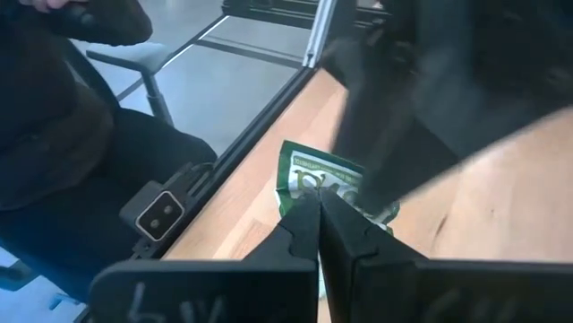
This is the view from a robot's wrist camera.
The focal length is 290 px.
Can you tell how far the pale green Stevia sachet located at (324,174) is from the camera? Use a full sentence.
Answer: The pale green Stevia sachet located at (324,174) appears at a camera distance of 0.127 m.
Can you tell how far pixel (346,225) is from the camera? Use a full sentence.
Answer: Pixel (346,225) appears at a camera distance of 0.076 m.
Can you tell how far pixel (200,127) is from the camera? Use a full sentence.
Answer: Pixel (200,127) appears at a camera distance of 1.733 m.
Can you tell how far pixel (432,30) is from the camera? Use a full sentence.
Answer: Pixel (432,30) appears at a camera distance of 0.096 m.
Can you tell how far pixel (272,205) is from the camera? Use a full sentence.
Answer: Pixel (272,205) appears at a camera distance of 0.323 m.
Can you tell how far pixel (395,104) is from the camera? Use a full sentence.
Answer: Pixel (395,104) appears at a camera distance of 0.141 m.
